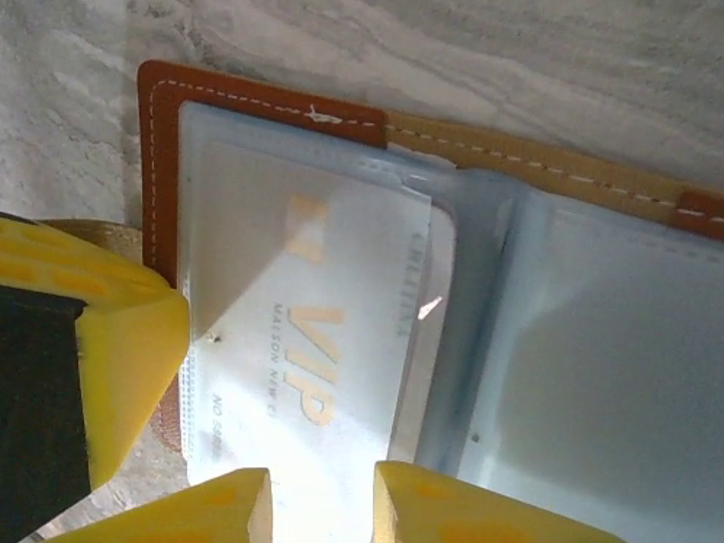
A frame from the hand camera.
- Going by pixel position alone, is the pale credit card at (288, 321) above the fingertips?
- Yes
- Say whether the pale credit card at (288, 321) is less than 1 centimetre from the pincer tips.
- No
